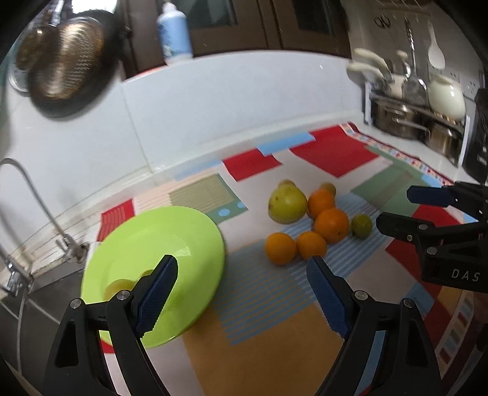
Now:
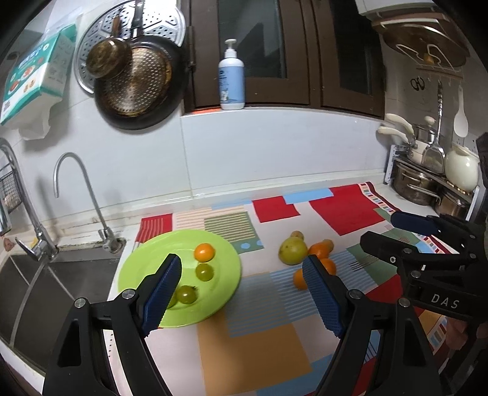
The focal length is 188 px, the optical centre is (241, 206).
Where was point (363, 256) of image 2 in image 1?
[373, 198]
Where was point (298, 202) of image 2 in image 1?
[276, 151]
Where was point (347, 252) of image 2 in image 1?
[353, 194]
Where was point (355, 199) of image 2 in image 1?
[341, 140]
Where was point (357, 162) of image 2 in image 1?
[332, 102]
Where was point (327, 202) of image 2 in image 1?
[311, 147]
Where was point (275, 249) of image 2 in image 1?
[263, 207]
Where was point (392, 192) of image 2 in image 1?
[377, 130]
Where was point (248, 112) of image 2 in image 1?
[199, 64]
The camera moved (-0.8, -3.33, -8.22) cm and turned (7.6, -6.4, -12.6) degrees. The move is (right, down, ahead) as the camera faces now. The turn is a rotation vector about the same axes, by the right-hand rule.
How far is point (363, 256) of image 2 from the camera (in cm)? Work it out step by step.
Same point in image 1: (373, 198)
Lens distortion: too large to triangulate
Depth ≈ 30.4 cm
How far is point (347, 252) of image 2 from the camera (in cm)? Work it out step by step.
Same point in image 1: (353, 194)
Lens distortion: too large to triangulate
Depth ≈ 32.3 cm
